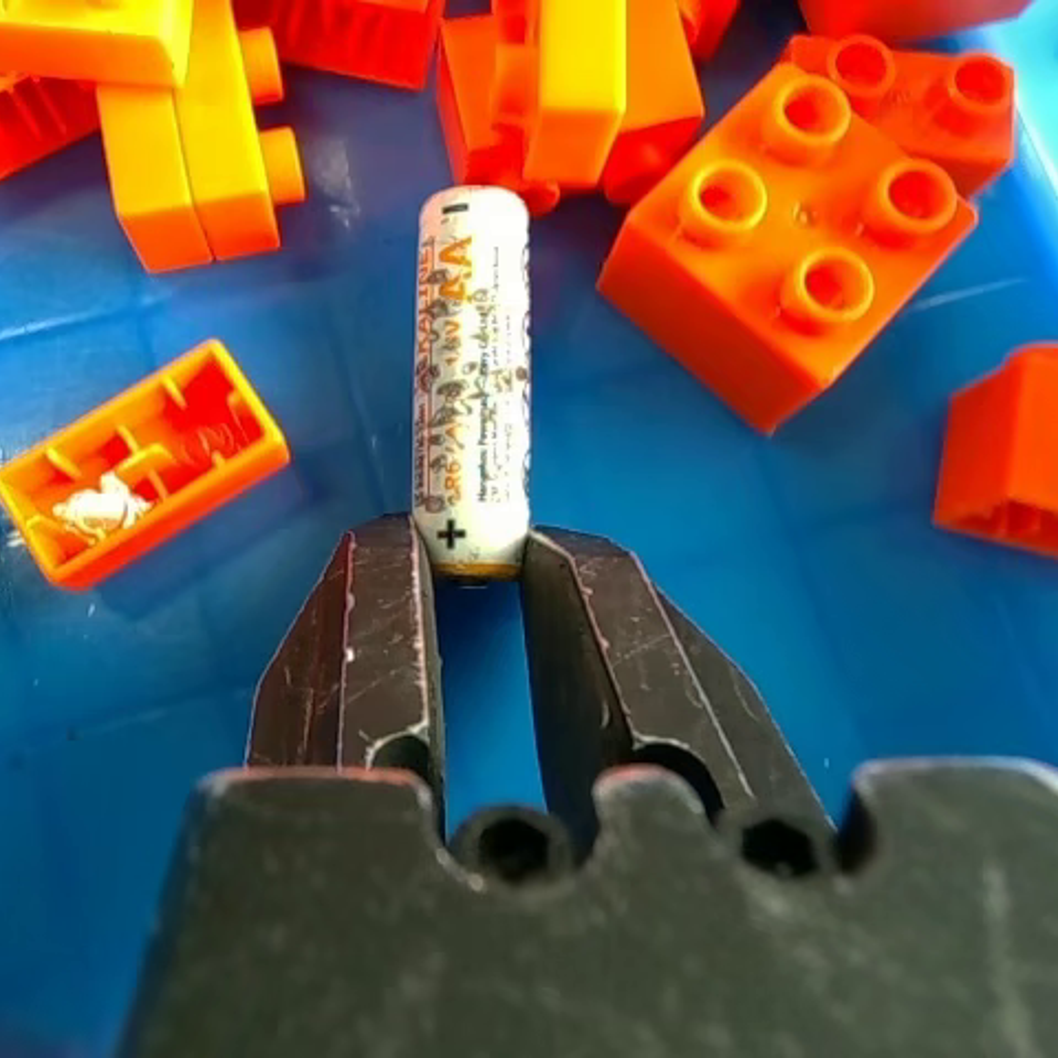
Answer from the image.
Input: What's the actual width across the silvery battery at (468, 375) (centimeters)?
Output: 1.4 cm
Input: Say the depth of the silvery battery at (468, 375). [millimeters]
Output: 108 mm
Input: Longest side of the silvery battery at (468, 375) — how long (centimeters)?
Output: 5.1 cm
